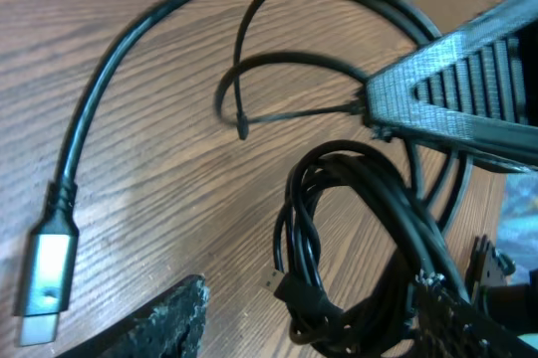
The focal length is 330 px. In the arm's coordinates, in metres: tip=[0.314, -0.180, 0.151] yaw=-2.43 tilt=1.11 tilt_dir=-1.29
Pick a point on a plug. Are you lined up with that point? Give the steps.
Plug: at (52, 245)
Where the gripper would land if lowered vertically: (153, 323)
Error right in the image ~ -0.066 m
Error up in the image ~ 0.037 m
Image right, in the arm's axes = (cos(yaw), sin(yaw)) = (cos(-2.43), sin(-2.43)) = (-0.757, -0.653)
Image up, in the arm's axes = (-sin(yaw), cos(yaw)) = (0.653, -0.757)
Move = error right * image right + error up * image up = -0.066 * (-0.757, -0.653) + 0.037 * (0.653, -0.757) = (0.074, 0.015) m
Target = tip + move = (0.314, -0.180) + (0.074, 0.015) = (0.388, -0.165) m
Length of the move = sqrt(0.074**2 + 0.015**2) = 0.076 m
Lined up (within 0.02 m)? 0.076 >= 0.02, so no
